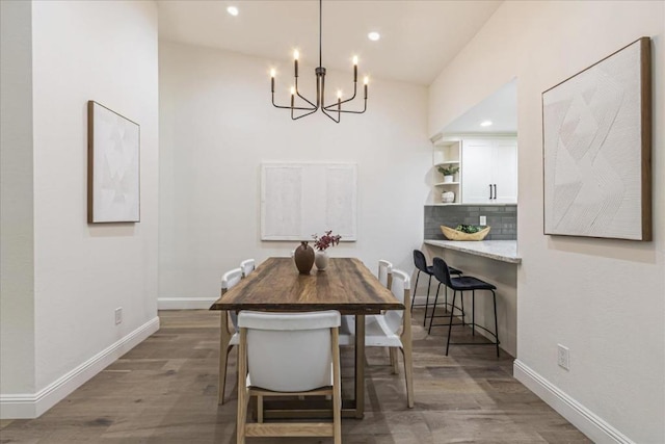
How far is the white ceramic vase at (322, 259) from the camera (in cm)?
285.7
